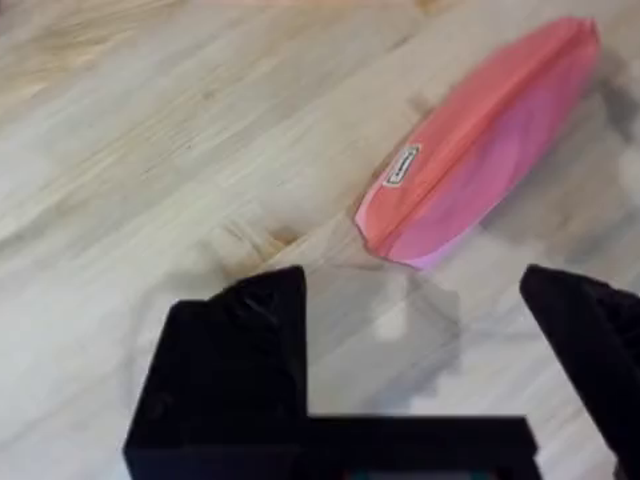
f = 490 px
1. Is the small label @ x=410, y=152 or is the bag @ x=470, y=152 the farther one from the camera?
small label
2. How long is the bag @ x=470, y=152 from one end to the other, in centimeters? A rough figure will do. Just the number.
23
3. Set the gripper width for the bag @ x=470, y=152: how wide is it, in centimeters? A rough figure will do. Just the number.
8
